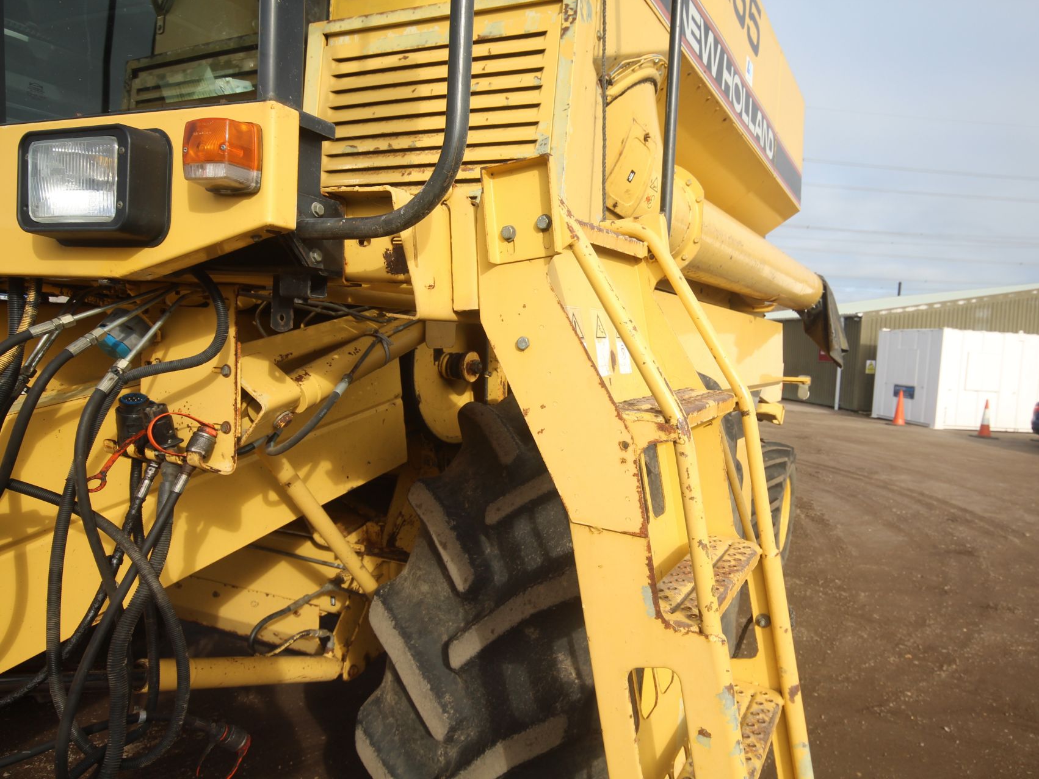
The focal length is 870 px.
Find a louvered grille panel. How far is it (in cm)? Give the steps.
Pixel: (414, 94)
Endpoints: (325, 118), (555, 61)
Span in pixels = √((555 - 325)² + (118 - 61)²) = 237 px
Real span ≈ 52.4 cm
Depth = focal length · real span / span in pixels = 870 · 52.4 / 237 = 192.4 cm
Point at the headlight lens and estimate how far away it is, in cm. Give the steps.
Pixel: (73, 180)
Endpoints: (28, 196), (117, 163)
Span in pixels = √((117 - 28)² + (196 - 163)²) = 95 px
Real span ≈ 15.7 cm
Depth = focal length · real span / span in pixels = 870 · 15.7 / 95 = 143.8 cm
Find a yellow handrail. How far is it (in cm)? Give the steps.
Pixel: (672, 417)
Endpoints: (566, 214), (721, 632)
Span in pixels = √((721 - 566)² + (632 - 214)²) = 446 px
Real span ≈ 73.8 cm
Depth = focal length · real span / span in pixels = 870 · 73.8 / 446 = 144.0 cm
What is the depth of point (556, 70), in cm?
186.0
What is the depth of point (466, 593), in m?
1.69
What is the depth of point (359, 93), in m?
2.01
